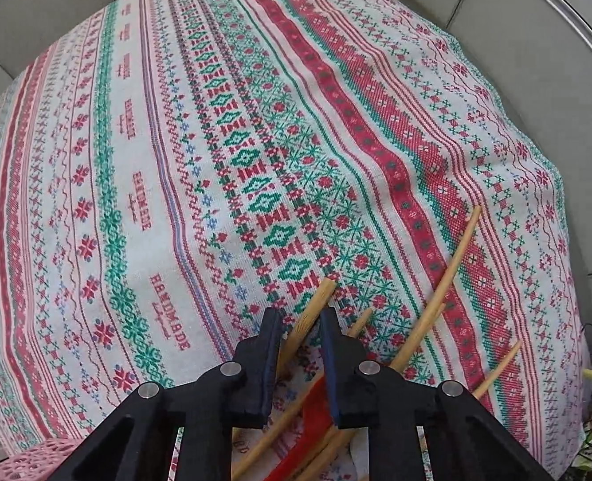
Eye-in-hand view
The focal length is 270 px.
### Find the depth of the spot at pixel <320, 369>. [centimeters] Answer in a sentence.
The spot at pixel <320, 369> appears at a camera distance of 12.4 cm.

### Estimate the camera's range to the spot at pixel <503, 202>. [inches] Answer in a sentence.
The spot at pixel <503, 202> has a depth from the camera of 5.5 in.

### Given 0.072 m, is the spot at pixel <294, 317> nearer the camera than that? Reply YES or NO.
NO

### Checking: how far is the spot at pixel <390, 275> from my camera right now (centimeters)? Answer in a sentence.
From where the picture was taken, the spot at pixel <390, 275> is about 13.2 cm away.

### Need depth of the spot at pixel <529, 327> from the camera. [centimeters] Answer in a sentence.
The distance from the camera to the spot at pixel <529, 327> is 12.6 cm.

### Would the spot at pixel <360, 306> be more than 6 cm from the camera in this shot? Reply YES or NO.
YES

